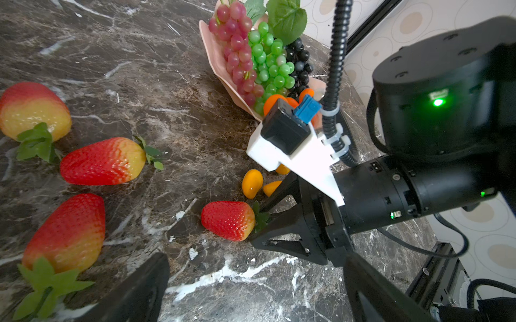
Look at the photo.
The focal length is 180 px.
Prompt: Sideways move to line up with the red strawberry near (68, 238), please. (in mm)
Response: left 128 millimetres

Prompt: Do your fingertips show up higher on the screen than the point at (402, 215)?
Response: no

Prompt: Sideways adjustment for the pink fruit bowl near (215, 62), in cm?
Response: left 5.4 centimetres

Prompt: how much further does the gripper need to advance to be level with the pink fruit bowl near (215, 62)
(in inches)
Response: approx. 9.0 inches

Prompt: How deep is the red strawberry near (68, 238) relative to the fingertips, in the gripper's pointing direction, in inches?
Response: approx. 1.1 inches

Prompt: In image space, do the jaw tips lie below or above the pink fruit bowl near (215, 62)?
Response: below

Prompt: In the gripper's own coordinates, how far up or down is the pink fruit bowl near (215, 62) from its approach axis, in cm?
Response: up 9.0 centimetres

